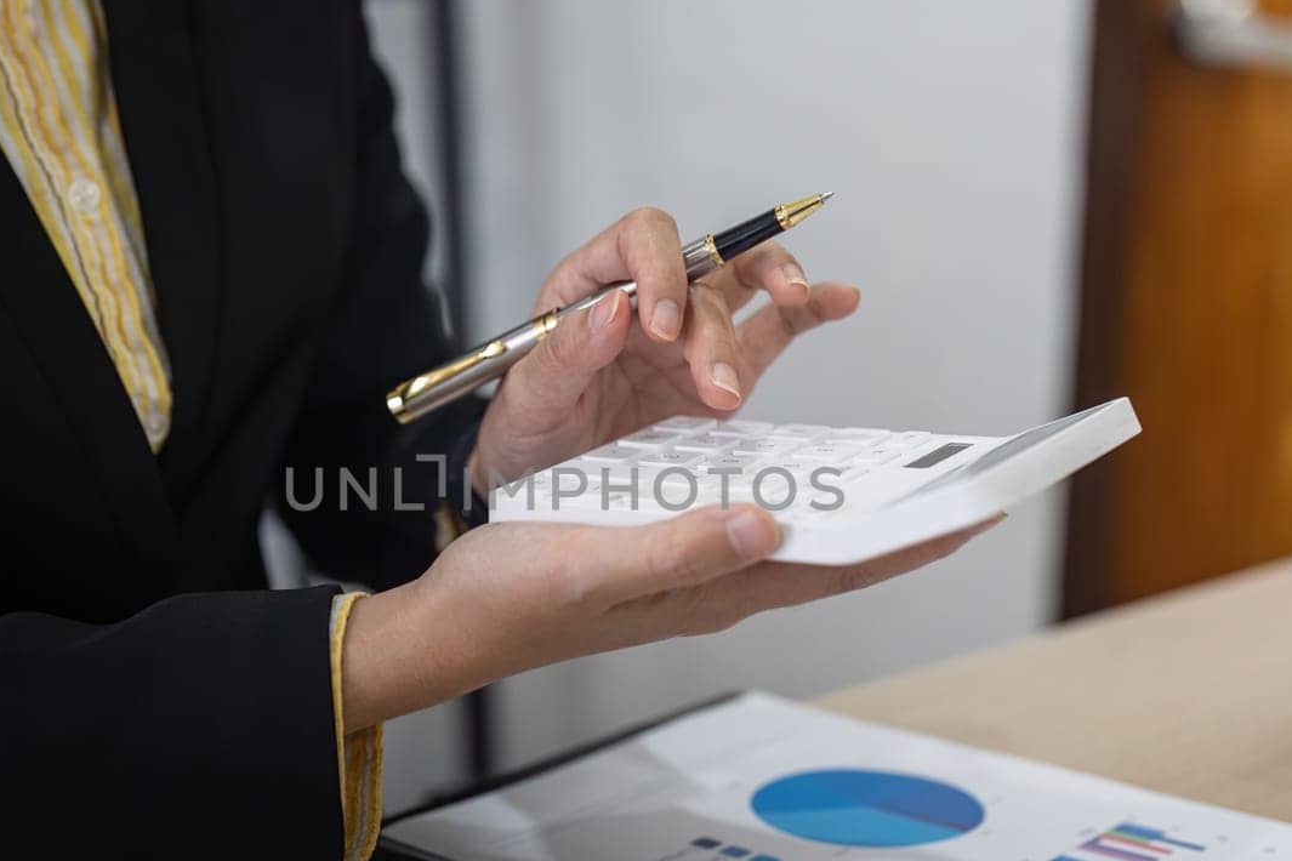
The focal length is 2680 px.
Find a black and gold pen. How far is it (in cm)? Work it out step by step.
Position in the image: (541, 326)
Edge pixels: (386, 408), (829, 194)
Size in the image = √((829 - 386)² + (408 - 194)²) = 492 px
Actual size ≈ 14.2 cm
Depth = focal length · actual size / size in the image = 2680 · 14.2 / 492 = 77.3 cm
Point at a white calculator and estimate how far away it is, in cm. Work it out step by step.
Position in the image: (815, 482)
Edge pixels: (495, 492), (1136, 434)
Size in the image = √((1136 - 495)² + (492 - 434)²) = 644 px
Actual size ≈ 15.8 cm
Depth = focal length · actual size / size in the image = 2680 · 15.8 / 644 = 65.8 cm
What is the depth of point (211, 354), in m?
0.825
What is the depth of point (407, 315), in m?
0.942
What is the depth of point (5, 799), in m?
0.662
